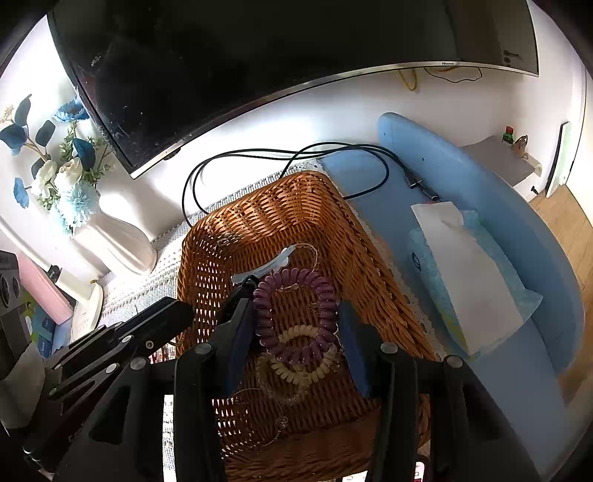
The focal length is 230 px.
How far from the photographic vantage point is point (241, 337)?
0.293ft

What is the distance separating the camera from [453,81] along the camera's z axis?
309 millimetres

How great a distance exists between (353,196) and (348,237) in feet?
0.43

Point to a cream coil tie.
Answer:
[296, 370]

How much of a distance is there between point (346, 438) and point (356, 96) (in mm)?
457

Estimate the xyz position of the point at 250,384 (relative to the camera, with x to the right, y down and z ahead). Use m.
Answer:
(-0.043, 0.130, 0.182)

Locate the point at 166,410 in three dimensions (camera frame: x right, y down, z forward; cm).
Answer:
(-16.1, 20.4, 19.3)

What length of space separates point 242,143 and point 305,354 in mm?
342

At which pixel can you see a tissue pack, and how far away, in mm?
(471, 267), 137 mm

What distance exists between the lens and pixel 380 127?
32.3cm

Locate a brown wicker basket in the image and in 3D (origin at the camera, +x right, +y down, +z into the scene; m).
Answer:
[259, 200], at (-0.044, -0.055, 0.270)

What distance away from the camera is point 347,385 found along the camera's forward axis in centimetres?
15.9

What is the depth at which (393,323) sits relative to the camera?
137mm

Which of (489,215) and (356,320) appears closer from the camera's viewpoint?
(356,320)

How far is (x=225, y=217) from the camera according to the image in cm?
27.7

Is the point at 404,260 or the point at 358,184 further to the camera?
the point at 358,184

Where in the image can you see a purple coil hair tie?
(326,292)

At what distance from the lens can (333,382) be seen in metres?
0.16

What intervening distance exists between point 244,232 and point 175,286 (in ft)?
0.48

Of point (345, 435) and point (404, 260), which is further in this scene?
point (404, 260)

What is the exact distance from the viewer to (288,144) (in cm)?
36.9
